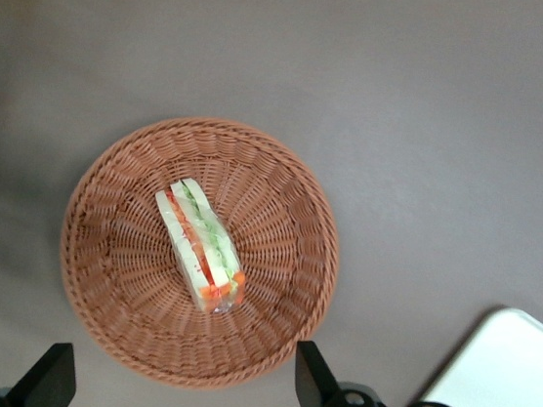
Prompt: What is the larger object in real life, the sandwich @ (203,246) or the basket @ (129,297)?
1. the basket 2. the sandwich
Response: 1

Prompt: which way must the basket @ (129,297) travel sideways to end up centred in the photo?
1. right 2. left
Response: 1

